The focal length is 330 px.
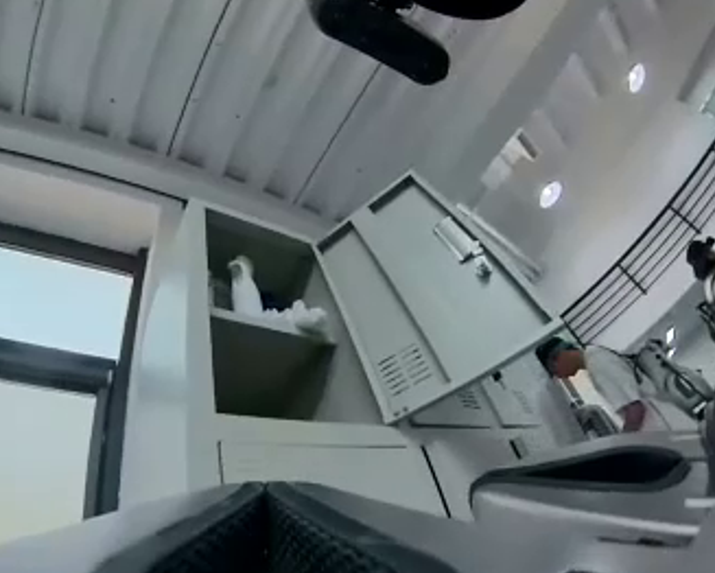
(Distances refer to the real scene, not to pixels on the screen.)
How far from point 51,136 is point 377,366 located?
1.514m

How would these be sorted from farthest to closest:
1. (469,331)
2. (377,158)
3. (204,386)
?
1. (377,158)
2. (469,331)
3. (204,386)

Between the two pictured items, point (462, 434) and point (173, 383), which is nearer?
point (173, 383)

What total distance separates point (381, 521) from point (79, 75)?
172.8cm

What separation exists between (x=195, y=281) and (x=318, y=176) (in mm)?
1484

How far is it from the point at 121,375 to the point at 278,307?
594 millimetres

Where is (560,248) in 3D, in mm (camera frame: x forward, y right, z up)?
(6360, 3957, 782)

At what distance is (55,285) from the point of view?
3.216ft

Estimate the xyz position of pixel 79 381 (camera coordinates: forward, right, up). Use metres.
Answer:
(0.749, -0.837, -0.284)

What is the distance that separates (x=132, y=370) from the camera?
826mm

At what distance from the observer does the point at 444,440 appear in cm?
47.4

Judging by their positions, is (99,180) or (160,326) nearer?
(160,326)

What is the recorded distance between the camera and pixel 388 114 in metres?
1.668

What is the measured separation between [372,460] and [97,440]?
849 mm

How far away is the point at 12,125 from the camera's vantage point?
0.820 m

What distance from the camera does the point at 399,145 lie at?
180.5 centimetres

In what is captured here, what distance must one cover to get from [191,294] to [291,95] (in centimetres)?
139.3

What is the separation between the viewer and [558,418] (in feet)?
3.139

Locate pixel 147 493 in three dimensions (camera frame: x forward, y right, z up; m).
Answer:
(0.317, -0.258, -0.270)

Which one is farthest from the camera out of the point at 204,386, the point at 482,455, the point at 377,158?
the point at 377,158

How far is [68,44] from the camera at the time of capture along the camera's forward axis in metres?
0.865

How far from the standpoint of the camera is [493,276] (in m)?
0.486

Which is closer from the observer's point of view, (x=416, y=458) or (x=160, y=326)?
(x=416, y=458)
